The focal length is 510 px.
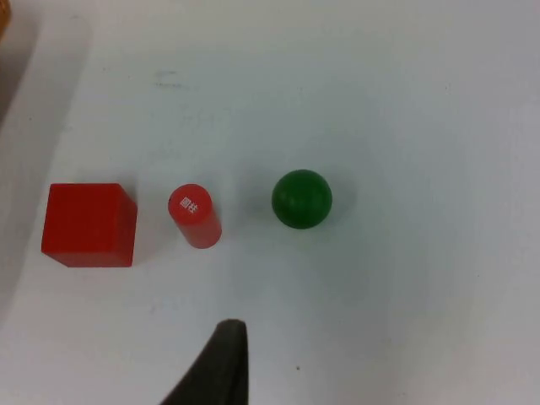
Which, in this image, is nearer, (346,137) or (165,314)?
(165,314)

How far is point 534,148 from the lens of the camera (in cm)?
41.2

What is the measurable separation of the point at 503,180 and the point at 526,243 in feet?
0.17

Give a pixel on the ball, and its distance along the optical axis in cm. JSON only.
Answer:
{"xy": [301, 198], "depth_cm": 36.4}

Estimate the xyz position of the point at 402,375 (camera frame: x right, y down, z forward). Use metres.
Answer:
(0.093, 0.110, 0.359)

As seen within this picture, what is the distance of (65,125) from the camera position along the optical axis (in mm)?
430

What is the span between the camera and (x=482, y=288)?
37.8 cm

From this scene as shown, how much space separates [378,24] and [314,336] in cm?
27.5

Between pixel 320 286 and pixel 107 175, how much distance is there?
191 mm

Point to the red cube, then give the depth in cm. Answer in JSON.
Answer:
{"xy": [89, 224], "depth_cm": 35.0}

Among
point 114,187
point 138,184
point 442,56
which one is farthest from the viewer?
point 442,56

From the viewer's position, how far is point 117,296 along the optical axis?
383 millimetres

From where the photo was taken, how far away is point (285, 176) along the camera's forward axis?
0.38 m

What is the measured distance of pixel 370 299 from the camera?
0.38 metres

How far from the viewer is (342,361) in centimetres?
36.3

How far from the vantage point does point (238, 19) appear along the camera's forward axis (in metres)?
0.46

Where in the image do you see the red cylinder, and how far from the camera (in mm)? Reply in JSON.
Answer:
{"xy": [195, 216], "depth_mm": 337}

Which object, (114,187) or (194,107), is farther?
(194,107)

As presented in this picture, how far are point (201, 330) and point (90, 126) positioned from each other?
19.4cm

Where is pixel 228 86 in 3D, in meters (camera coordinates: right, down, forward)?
(-0.035, -0.111, 0.438)
